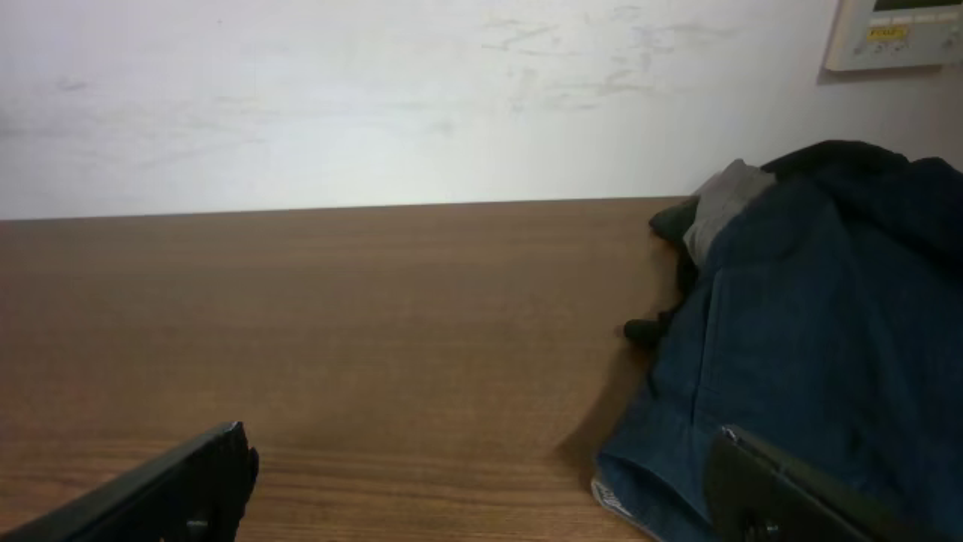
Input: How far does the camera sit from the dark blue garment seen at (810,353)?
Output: 284 millimetres
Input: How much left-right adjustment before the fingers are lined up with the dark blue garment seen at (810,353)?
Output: 194 millimetres to the right
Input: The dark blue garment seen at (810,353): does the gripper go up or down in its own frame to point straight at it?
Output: down
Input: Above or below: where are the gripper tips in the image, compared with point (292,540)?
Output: above
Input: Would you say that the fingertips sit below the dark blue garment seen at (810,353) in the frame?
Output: yes
